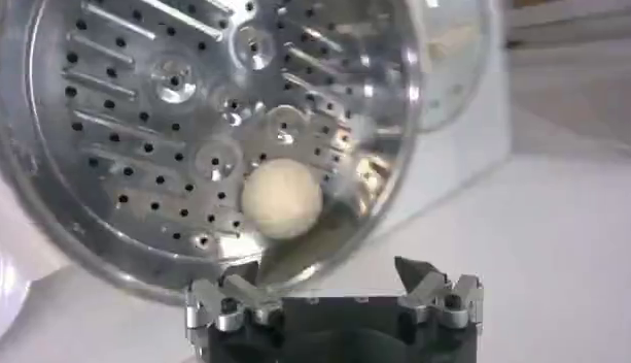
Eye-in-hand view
Tell me: point [420, 326] or point [580, 156], which is nearer the camera? Answer in JSON.
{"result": "point [420, 326]"}
Determine whether point [290, 356] or point [271, 12] is closer to the camera. Answer in JSON.
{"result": "point [290, 356]"}
Depth of point [480, 143] from the viewer? Answer in m. Answer in JSON.
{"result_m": 0.672}
distance from point [580, 156] to point [53, 209]? Answer in m. Answer in JSON.
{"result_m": 0.812}
Distance, point [195, 52] to point [420, 326]? Answer in m. Answer in JSON.
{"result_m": 0.254}
